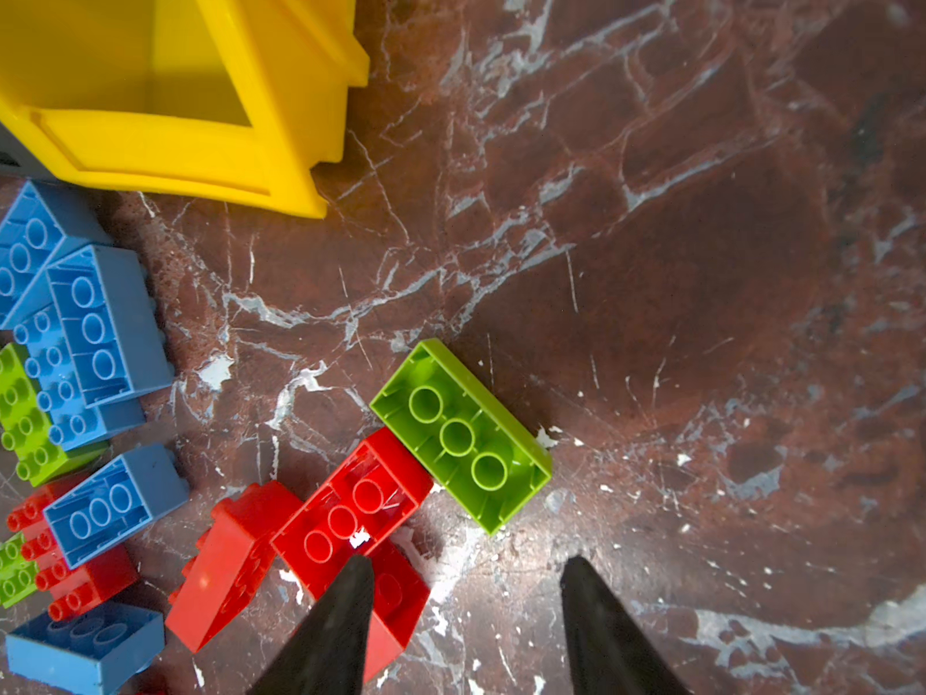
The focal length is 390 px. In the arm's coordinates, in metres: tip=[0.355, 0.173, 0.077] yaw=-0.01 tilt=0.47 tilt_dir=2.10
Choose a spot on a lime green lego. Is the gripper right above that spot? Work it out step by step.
Lime green lego: at (459, 430)
Where the gripper would land: (499, 488)
Offset right in the image ≈ -0.016 m
Offset up in the image ≈ 0.018 m
Image right, in the arm's axes = (cos(yaw), sin(yaw)) = (cos(-0.01), sin(-0.01)) = (1.000, -0.010)
Image up, in the arm's axes = (-sin(yaw), cos(yaw)) = (0.010, 1.000)
Move = offset right × image right + offset up × image up = -0.016 × (1.000, -0.010) + 0.018 × (0.010, 1.000) = (-0.016, 0.018) m
New position = tip + move = (0.355, 0.173) + (-0.016, 0.018) = (0.339, 0.191) m
Length of the move = √((-0.016)² + 0.018²) = 0.024 m
Lined up (within 0.02 m)? 0.024 ≥ 0.02, so no
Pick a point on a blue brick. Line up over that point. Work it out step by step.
Blue brick: at (50, 225)
Where the gripper would land: (499, 488)
Offset right in the image ≈ -0.211 m
Offset up in the image ≈ 0.097 m
Image right, in the arm's axes = (cos(yaw), sin(yaw)) = (cos(-0.01), sin(-0.01)) = (1.000, -0.010)
Image up, in the arm's axes = (-sin(yaw), cos(yaw)) = (0.010, 1.000)
Move = offset right × image right + offset up × image up = -0.211 × (1.000, -0.010) + 0.097 × (0.010, 1.000) = (-0.210, 0.099) m
New position = tip + move = (0.355, 0.173) + (-0.210, 0.099) = (0.145, 0.272) m
Length of the move = √((-0.210)² + 0.099²) = 0.232 m
Lined up before the move (within 0.02 m)? 0.232 ≥ 0.02, so no
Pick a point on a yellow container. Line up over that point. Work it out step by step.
Yellow container: at (188, 97)
Where the gripper would land: (499, 488)
Offset right in the image ≈ -0.145 m
Offset up in the image ≈ 0.150 m
Image right, in the arm's axes = (cos(yaw), sin(yaw)) = (cos(-0.01), sin(-0.01)) = (1.000, -0.010)
Image up, in the arm's axes = (-sin(yaw), cos(yaw)) = (0.010, 1.000)
Move = offset right × image right + offset up × image up = -0.145 × (1.000, -0.010) + 0.150 × (0.010, 1.000) = (-0.143, 0.151) m
New position = tip + move = (0.355, 0.173) + (-0.143, 0.151) = (0.212, 0.324) m
Length of the move = √((-0.143)² + 0.151²) = 0.208 m
Lined up before the move (within 0.02 m)? 0.208 ≥ 0.02, so no
